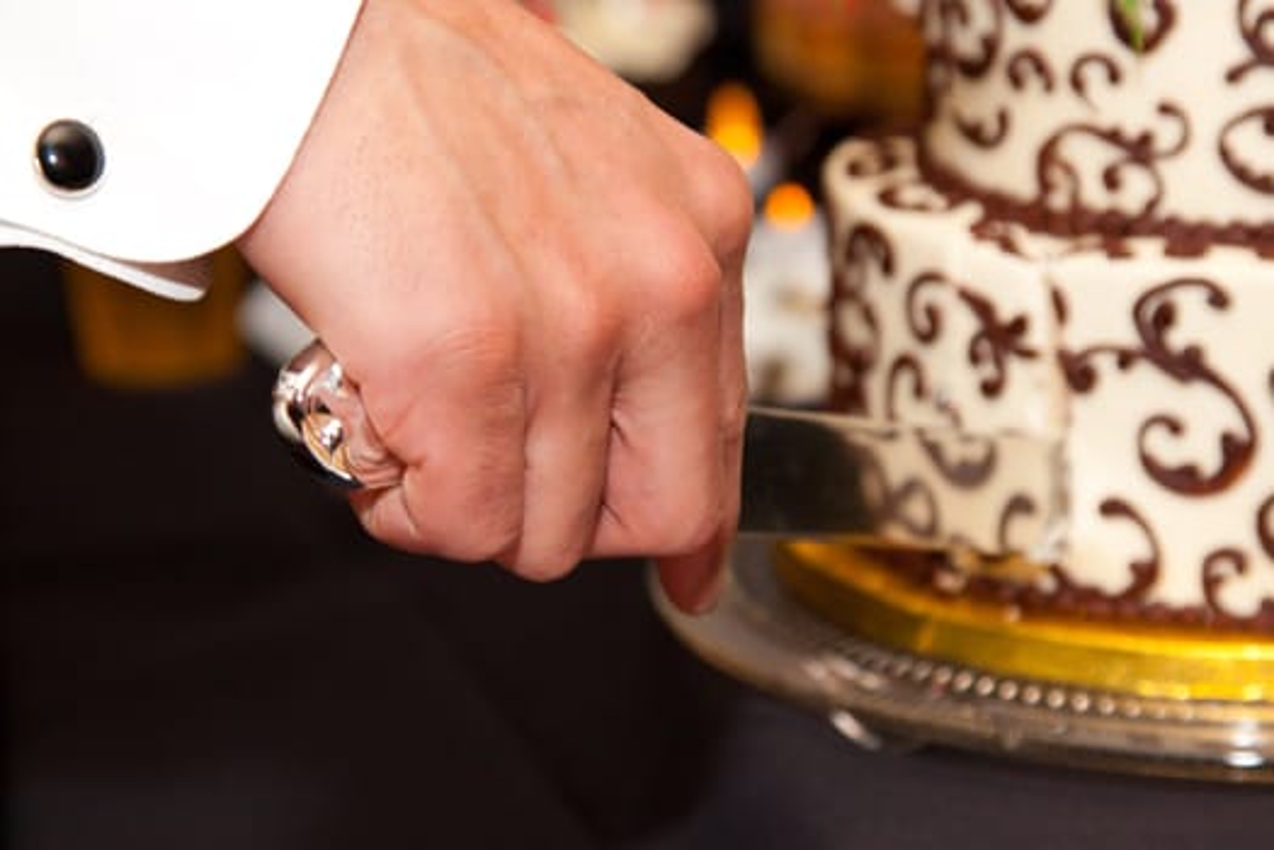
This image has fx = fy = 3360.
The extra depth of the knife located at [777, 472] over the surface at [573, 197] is 139 millimeters.
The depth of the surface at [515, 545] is 689 millimeters.
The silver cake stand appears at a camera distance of 821 millimeters.
